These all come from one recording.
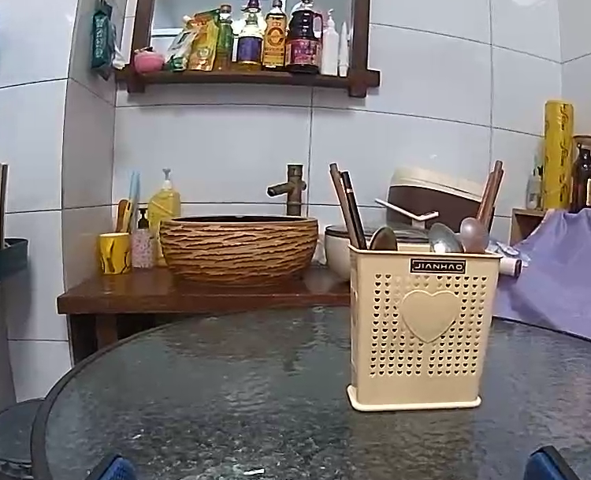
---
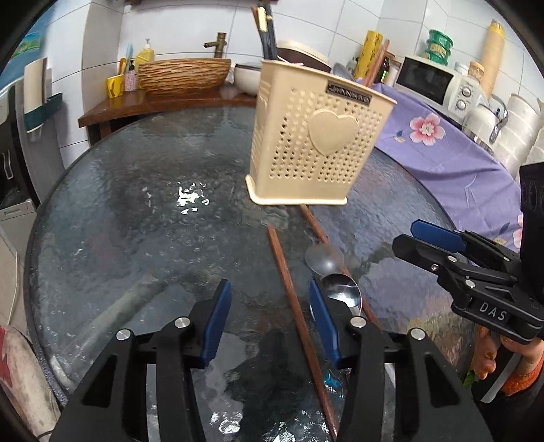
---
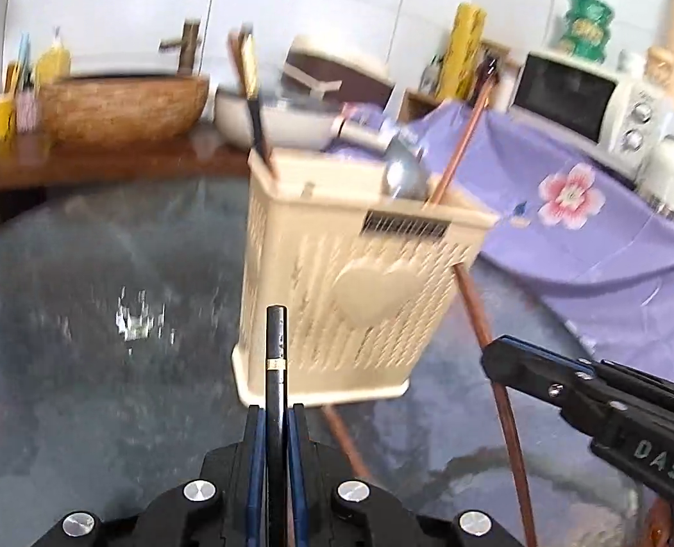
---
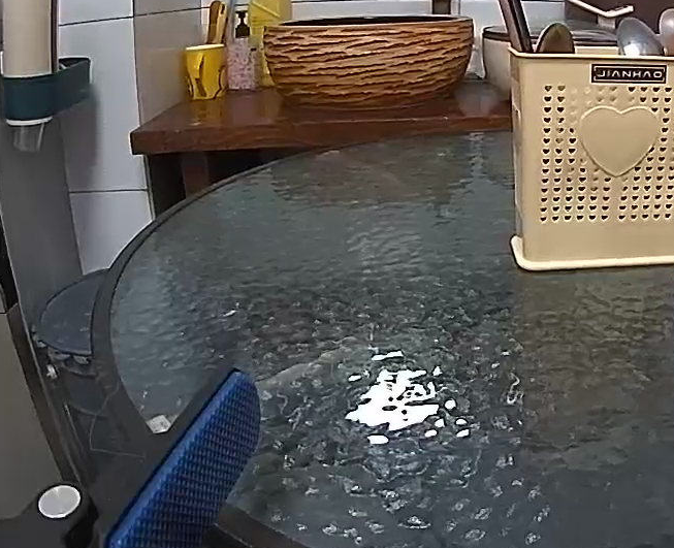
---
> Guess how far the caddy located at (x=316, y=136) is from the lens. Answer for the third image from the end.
187 millimeters
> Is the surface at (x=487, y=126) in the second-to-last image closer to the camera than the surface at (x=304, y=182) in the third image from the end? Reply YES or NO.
NO
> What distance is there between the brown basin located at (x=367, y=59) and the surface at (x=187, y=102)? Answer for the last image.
445 millimeters
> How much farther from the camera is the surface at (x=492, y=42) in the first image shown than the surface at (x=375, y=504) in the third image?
1410 millimeters
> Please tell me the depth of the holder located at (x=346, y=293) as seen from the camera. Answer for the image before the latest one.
221 millimeters
